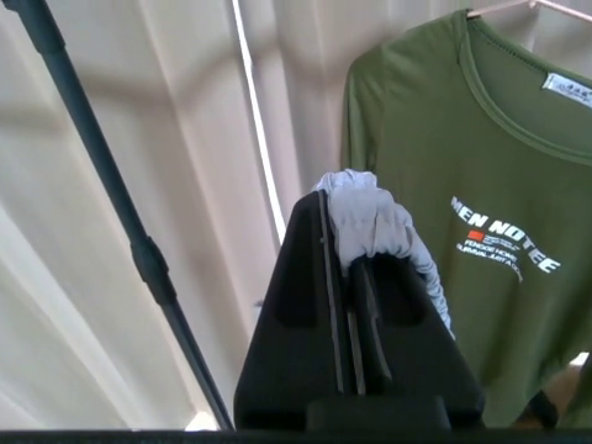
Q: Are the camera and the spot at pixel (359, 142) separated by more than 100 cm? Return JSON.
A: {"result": false}
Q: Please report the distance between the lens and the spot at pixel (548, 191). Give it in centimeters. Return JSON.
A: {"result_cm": 41.2}
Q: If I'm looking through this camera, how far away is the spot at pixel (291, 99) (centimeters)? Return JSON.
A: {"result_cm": 51.7}
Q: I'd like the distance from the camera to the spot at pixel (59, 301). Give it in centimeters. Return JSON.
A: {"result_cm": 70.7}
